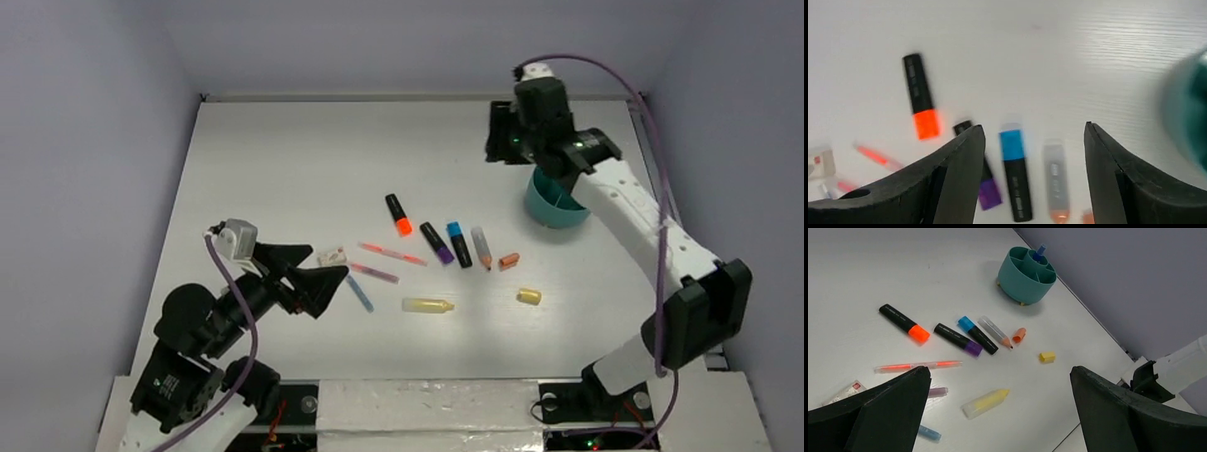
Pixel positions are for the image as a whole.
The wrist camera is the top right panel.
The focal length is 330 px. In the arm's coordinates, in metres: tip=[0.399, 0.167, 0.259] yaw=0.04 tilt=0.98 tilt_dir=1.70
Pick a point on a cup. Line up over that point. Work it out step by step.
Cup: pixel (1184, 111)
Where the gripper would land: (1067, 125)
Error right in the picture: about 0.124 m
Error up in the picture: about 0.015 m
Picture right, in the arm's axes = (cos(yaw), sin(yaw)) = (cos(0.04), sin(0.04)) = (0.999, 0.040)
Picture up, in the arm's axes = (-sin(yaw), cos(yaw)) = (-0.040, 0.999)
Move = error right * picture right + error up * picture up = 0.124 * (0.999, 0.040) + 0.015 * (-0.040, 0.999) = (0.123, 0.020) m
Goal = tip + move = (0.399, 0.167) + (0.123, 0.020) = (0.522, 0.187) m
Length of the move = sqrt(0.123^2 + 0.020^2) = 0.125 m
Lined up before moving (within 0.02 m)? 0.125 >= 0.02, so no
